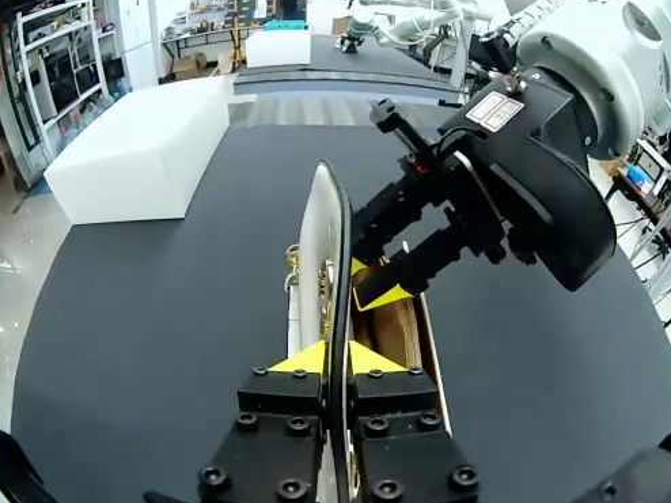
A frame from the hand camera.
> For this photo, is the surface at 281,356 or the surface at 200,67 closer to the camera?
The surface at 281,356.
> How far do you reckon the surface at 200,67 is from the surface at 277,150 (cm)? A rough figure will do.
510 cm.
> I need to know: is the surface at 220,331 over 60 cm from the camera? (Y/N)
N.
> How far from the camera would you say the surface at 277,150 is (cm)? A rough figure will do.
62 cm.
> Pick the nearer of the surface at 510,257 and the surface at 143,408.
The surface at 143,408.
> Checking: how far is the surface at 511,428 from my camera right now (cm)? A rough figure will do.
26 cm.
